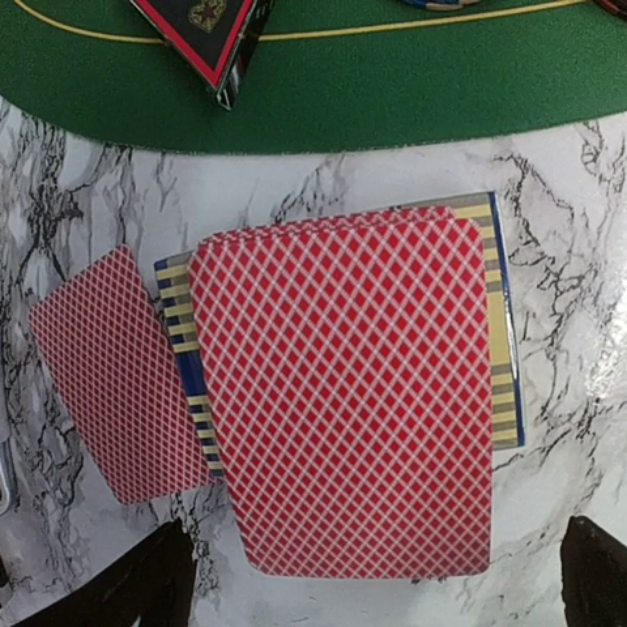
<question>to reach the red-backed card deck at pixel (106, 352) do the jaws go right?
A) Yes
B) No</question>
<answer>B</answer>
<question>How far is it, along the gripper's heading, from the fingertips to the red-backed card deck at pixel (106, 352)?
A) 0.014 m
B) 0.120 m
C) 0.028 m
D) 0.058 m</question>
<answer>D</answer>
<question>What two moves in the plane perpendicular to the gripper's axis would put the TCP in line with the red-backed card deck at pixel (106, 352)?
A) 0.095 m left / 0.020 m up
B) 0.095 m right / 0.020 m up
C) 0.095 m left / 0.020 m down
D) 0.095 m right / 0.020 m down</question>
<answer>A</answer>
